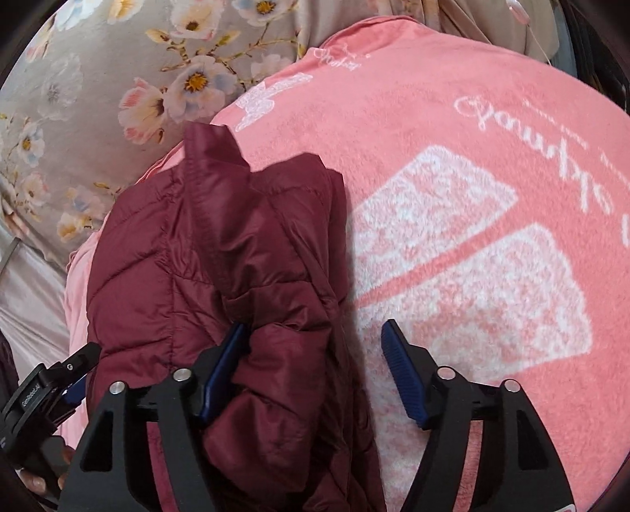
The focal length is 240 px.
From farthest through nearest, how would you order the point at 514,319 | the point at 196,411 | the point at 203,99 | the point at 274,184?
the point at 203,99, the point at 274,184, the point at 514,319, the point at 196,411

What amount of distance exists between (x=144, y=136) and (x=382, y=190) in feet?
2.451

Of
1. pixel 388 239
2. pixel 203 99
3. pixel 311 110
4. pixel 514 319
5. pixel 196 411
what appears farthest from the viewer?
pixel 203 99

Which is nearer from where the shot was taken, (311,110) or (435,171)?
(435,171)

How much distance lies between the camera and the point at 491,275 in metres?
0.109

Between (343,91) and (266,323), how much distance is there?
38.4 centimetres

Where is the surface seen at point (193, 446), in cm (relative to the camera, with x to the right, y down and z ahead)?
(-3.0, 4.5, 4.2)

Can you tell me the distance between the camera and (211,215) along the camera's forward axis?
3.76 inches

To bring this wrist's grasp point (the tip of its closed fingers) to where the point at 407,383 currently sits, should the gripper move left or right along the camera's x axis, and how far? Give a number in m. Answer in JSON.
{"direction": "right", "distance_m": 0.032}

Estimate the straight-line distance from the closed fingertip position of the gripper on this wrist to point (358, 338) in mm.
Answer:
23

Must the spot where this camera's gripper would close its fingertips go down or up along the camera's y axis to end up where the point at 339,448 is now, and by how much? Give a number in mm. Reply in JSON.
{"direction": "down", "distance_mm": 42}

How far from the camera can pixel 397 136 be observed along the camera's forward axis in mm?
203

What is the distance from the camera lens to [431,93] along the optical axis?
8.67 inches

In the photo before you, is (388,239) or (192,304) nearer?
(192,304)

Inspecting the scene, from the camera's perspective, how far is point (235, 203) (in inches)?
3.96

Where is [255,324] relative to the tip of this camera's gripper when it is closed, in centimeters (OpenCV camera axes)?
(-2.8, -1.0, -2.7)

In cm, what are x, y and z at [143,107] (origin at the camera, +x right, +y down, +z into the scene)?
(-49.0, -44.5, 45.1)

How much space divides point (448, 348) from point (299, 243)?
0.297ft

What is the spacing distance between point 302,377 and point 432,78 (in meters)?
0.382

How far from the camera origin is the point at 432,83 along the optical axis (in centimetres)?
23.4

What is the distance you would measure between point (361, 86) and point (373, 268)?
32.9 centimetres

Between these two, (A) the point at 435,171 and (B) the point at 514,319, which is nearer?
(B) the point at 514,319

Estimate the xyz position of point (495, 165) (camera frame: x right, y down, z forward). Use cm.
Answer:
(13.6, -7.5, 13.8)

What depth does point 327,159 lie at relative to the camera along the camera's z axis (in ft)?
0.761

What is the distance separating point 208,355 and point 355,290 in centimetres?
9.4

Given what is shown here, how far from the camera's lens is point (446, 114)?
189 mm

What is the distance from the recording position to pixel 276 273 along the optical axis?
0.100 m
